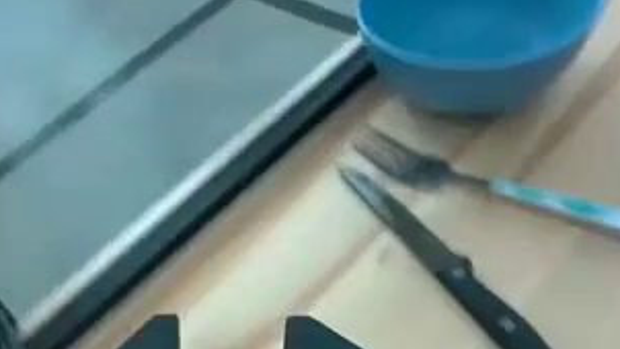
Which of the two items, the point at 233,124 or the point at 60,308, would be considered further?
the point at 233,124

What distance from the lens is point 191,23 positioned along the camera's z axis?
2171 mm

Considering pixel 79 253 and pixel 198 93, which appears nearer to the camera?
pixel 79 253

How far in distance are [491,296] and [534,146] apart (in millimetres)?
127

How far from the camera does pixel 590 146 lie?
1.509 ft

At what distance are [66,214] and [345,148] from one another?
4.412 ft

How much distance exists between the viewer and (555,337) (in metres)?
0.370

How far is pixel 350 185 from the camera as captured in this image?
460mm

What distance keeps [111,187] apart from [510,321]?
147.1cm

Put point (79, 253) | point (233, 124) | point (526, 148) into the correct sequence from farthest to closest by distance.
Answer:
1. point (233, 124)
2. point (79, 253)
3. point (526, 148)

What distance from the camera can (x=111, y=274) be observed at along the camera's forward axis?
16.47 inches

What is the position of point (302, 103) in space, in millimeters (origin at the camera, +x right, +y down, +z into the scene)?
(-8, -52, 509)

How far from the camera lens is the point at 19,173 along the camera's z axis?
178.7 centimetres

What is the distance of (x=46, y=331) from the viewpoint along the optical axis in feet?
1.273

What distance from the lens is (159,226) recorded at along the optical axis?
442 millimetres

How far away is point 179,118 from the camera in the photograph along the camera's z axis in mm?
1861

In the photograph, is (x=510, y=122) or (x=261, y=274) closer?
(x=261, y=274)

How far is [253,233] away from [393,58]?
0.461 ft

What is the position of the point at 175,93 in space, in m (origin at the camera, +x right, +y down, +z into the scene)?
(-0.396, -0.238, 1.938)

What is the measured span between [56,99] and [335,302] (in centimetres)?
182.0

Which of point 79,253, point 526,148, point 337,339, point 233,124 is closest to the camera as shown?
point 337,339

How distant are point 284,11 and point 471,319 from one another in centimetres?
186.5

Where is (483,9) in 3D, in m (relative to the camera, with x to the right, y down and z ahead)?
(0.122, -0.118, 0.527)
